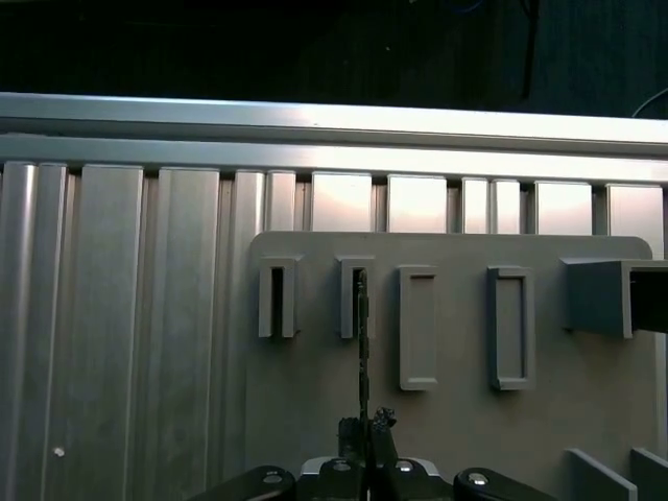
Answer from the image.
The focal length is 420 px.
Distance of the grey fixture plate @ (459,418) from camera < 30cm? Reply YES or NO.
YES

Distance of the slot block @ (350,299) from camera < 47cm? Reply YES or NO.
YES

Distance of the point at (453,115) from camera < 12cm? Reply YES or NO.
NO

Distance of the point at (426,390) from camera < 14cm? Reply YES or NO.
NO

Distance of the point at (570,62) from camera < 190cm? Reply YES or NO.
YES

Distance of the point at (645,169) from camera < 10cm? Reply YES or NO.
NO

